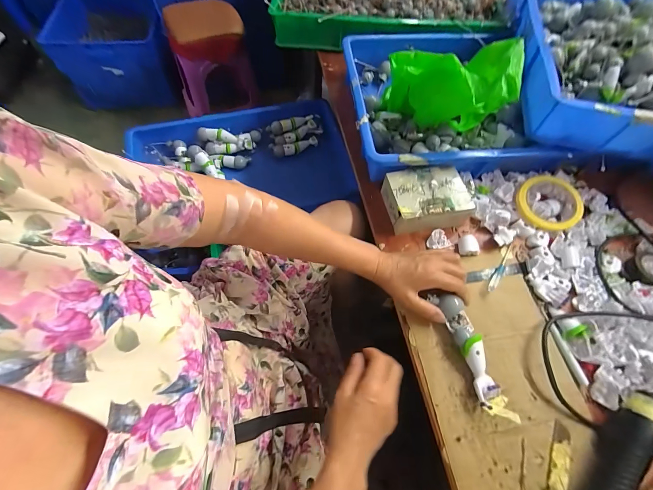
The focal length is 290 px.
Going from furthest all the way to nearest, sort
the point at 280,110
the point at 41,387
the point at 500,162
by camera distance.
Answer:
the point at 280,110
the point at 500,162
the point at 41,387

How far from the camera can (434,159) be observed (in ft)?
1.554

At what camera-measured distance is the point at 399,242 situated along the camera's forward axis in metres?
0.482

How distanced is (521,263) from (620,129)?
24.4 cm

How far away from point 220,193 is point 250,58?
1.519 meters

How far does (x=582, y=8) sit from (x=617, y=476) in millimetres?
747

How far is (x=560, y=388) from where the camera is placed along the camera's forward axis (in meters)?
0.380

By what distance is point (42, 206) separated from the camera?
6.72 inches

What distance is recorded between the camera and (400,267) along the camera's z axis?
41.4cm

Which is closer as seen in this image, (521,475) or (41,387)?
(41,387)

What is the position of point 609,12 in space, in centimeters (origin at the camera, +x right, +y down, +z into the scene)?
(51.1, -41.9, 53.0)

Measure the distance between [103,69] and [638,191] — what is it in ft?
7.012

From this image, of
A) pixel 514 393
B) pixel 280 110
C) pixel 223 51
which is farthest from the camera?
pixel 223 51

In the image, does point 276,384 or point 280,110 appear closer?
point 276,384

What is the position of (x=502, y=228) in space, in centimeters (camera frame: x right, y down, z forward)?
(28.7, -2.7, 47.7)

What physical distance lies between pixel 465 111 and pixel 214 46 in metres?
1.208

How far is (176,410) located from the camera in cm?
19.0

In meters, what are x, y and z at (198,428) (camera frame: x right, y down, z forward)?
(-0.086, 0.123, 0.196)

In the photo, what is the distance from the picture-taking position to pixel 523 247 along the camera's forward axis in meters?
0.483

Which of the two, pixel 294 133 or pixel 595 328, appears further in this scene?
pixel 294 133

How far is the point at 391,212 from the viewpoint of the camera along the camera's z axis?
0.489m

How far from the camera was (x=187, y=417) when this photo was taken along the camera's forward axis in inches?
7.56

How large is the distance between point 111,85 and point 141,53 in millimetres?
263
